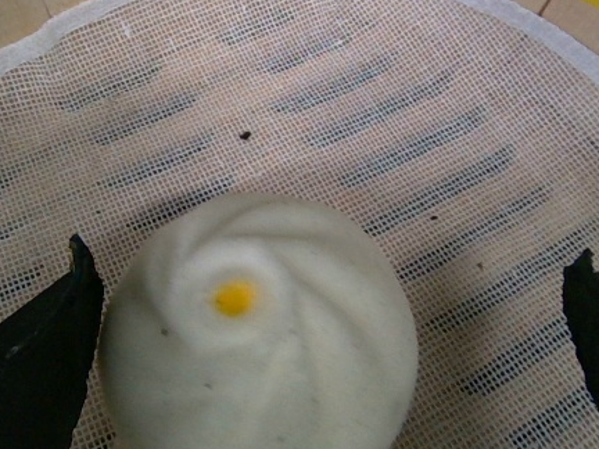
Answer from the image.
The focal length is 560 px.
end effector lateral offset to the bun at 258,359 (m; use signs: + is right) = -0.012
